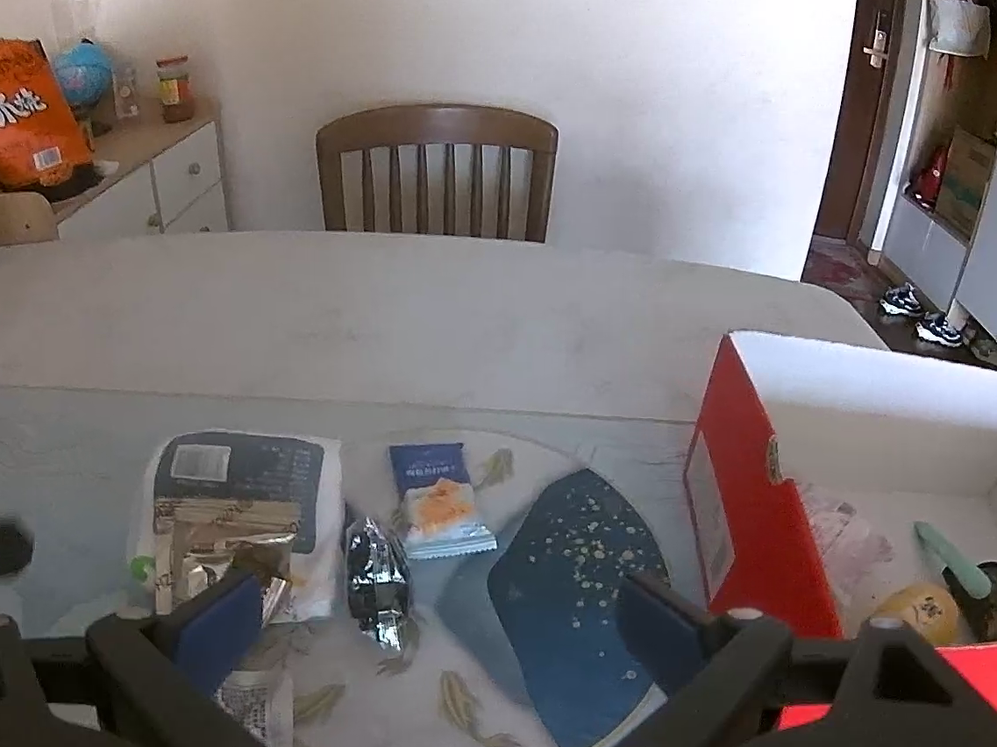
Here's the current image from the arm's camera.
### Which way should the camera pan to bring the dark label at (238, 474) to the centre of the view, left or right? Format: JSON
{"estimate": "left"}

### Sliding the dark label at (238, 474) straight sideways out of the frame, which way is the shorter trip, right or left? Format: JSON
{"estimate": "left"}

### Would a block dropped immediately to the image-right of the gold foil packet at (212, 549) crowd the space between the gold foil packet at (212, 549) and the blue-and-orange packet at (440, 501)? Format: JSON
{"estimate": "yes"}

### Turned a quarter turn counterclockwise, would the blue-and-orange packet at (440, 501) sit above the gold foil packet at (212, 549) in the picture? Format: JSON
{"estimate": "yes"}

